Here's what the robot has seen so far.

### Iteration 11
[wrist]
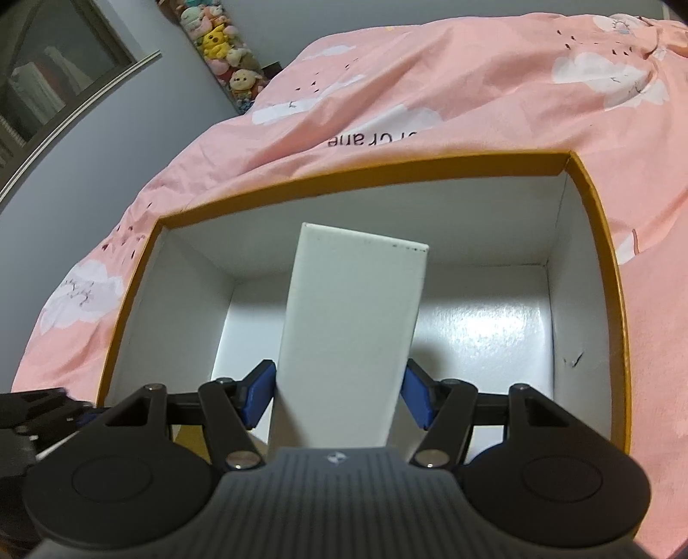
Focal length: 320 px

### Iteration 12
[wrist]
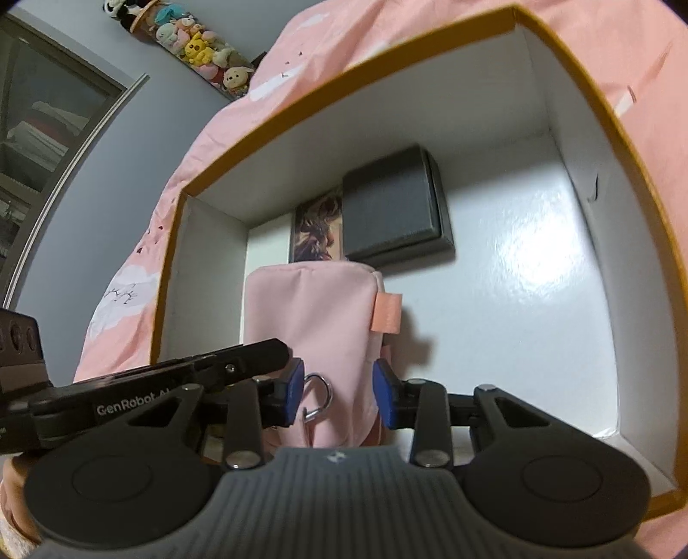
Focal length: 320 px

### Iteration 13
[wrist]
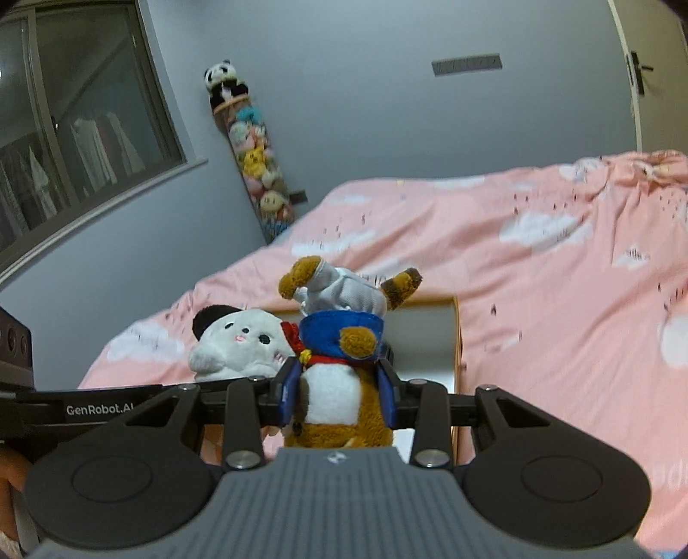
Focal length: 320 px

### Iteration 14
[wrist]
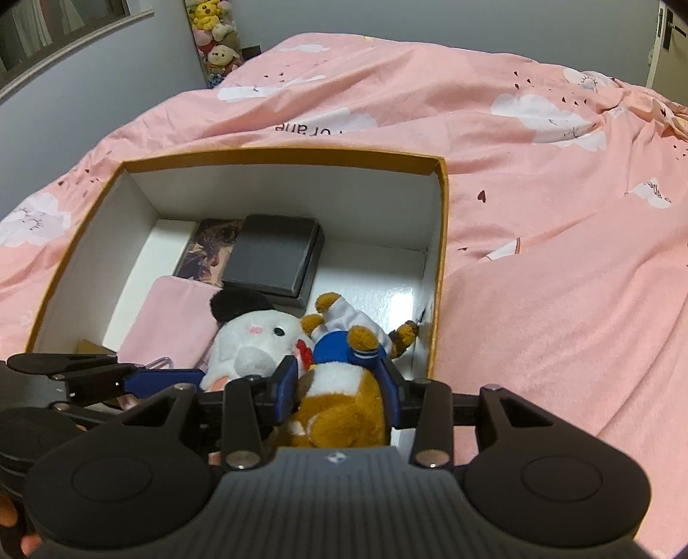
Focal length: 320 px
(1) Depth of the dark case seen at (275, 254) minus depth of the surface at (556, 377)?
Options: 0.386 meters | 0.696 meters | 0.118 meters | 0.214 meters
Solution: 0.118 meters
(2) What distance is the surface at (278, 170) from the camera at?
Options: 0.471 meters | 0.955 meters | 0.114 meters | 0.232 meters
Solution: 0.232 meters
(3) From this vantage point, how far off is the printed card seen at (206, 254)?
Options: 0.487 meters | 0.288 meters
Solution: 0.288 meters
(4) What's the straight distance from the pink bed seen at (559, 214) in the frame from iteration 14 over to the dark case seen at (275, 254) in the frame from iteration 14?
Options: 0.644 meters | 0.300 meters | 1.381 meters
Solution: 0.300 meters
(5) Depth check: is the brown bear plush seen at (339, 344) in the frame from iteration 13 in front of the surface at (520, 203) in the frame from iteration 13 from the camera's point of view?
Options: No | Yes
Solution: Yes
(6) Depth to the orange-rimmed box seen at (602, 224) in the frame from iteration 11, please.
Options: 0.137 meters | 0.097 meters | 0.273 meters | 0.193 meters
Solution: 0.097 meters
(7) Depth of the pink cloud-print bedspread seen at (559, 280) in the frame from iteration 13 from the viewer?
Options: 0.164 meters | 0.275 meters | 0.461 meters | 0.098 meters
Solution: 0.461 meters
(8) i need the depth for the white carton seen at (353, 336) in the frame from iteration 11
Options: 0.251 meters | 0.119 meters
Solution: 0.119 meters
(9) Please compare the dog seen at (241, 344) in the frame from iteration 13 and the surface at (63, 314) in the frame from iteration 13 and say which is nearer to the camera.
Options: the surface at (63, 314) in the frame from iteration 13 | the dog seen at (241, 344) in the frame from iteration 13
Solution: the dog seen at (241, 344) in the frame from iteration 13
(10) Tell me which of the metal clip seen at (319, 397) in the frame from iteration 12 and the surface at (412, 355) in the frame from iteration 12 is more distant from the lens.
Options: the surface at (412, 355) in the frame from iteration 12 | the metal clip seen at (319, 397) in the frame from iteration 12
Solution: the surface at (412, 355) in the frame from iteration 12
